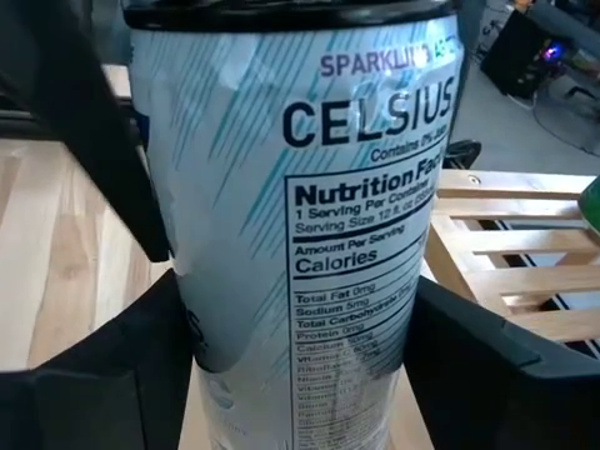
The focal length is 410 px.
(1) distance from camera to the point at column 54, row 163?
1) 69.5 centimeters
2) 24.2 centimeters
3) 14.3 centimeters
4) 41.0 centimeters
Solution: 4) 41.0 centimeters
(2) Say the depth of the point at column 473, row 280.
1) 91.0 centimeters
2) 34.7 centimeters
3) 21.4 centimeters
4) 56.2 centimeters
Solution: 3) 21.4 centimeters
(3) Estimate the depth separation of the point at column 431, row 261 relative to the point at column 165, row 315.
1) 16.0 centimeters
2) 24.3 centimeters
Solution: 1) 16.0 centimeters
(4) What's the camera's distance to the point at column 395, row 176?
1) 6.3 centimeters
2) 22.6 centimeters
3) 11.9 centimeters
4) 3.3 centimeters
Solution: 1) 6.3 centimeters
